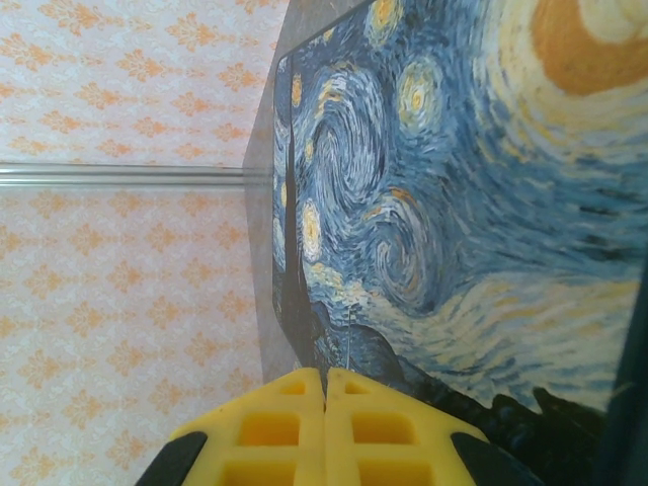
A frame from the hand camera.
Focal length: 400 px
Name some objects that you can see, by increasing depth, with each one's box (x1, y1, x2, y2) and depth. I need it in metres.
1. blue starry night mat: [272, 0, 648, 484]; 0.071 m
2. silver metal pipe: [0, 163, 271, 187]; 0.674 m

